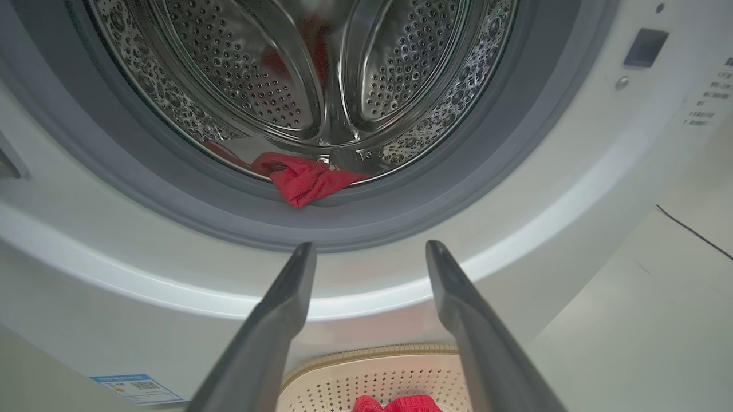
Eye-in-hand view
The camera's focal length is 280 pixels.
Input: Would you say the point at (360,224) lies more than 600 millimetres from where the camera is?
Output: No.
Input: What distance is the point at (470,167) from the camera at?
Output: 20.7 centimetres.
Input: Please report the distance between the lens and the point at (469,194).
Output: 21.3 centimetres.
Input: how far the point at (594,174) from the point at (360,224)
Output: 18.4 centimetres.
